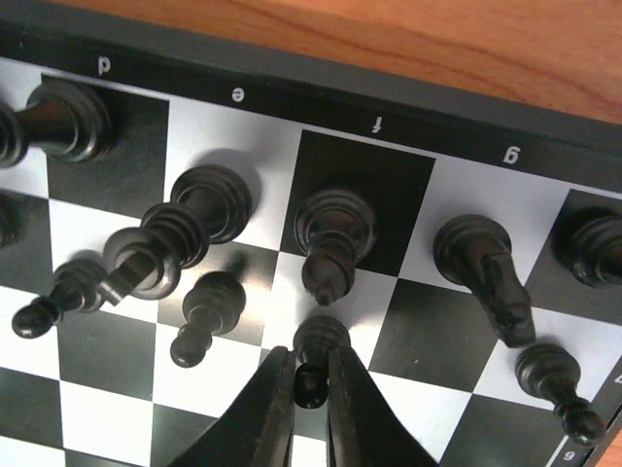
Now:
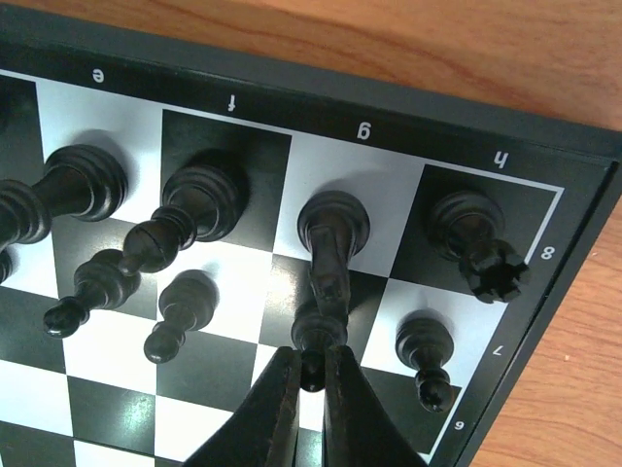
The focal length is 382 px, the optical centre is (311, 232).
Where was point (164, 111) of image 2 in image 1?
[303, 131]
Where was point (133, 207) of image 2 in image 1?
[254, 230]
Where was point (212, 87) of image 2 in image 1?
[358, 108]
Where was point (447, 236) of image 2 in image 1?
[598, 262]
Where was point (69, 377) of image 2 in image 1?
[154, 407]
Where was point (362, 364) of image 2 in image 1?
[474, 390]
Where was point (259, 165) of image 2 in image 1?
[396, 188]
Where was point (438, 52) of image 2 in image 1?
[572, 76]
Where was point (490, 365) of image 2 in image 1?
[611, 393]
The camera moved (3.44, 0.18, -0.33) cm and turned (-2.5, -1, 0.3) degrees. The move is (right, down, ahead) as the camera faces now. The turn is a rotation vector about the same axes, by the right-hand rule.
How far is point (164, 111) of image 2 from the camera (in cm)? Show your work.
Match in image 1: (303, 131)
Lens distortion: small
Corrected for the turn = (303, 131) rotated by (2.5, 1, -0.3) degrees = (309, 113)
Disparity in x = 309 − 164 = 145 px
Pixels from centre = 309 − 311 = -2 px
Depth = (focal length × move right − pixels from centre × move ahead) ÷ disparity = (382 × 3.44 − (-2) × (-0.33)) ÷ 145 = (1314.08 − 0.66) ÷ 145 = 1313.42 ÷ 145 = 9.1 cm
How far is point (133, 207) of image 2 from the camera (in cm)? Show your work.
Match in image 1: (254, 230)
Lens distortion: small
Corrected for the turn = (254, 230) rotated by (2.5, 1, -0.3) degrees = (261, 214)
Disparity in x = 261 − 133 = 128 px
Pixels from centre = 261 − 311 = -50 px
Depth = (focal length × move right − pixels from centre × move ahead) ÷ disparity = (382 × 3.44 − (-50) × (-0.33)) ÷ 128 = (1314.08 − 16.5) ÷ 128 = 1297.58 ÷ 128 = 10.1 cm
